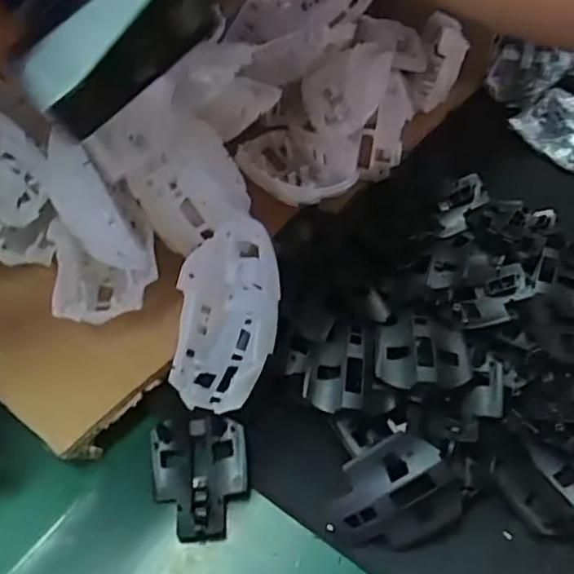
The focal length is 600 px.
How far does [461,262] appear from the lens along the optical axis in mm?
390

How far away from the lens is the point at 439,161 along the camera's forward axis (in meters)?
0.51

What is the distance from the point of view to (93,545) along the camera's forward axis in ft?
1.04

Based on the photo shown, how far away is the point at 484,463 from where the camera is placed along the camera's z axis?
1.088 feet

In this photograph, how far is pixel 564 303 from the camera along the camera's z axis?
1.295 ft

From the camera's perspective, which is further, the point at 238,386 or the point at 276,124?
the point at 276,124

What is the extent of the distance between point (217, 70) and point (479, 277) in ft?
0.75

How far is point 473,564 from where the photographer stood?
30.9 centimetres

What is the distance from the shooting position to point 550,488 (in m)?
0.33

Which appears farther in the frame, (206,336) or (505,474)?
(206,336)

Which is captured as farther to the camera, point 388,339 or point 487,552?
point 388,339

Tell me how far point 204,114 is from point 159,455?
23.3 centimetres

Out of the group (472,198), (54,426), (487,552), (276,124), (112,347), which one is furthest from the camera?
(276,124)

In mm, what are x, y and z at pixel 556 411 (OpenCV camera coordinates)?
(154, 71, 346)

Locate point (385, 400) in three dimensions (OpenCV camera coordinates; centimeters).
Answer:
(5.5, 6.3, 33.7)

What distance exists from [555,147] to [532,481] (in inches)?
11.76

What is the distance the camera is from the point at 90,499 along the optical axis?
333 millimetres

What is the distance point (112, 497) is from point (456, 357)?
207mm

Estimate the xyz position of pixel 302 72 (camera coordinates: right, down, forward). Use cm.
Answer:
(1.2, -17.5, 49.3)

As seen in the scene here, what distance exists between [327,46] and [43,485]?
38.9cm

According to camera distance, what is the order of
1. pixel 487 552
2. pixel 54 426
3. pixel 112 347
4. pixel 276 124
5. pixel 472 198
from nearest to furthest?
pixel 487 552 < pixel 54 426 < pixel 112 347 < pixel 472 198 < pixel 276 124

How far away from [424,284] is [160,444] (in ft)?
0.60

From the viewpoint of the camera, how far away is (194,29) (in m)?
0.21
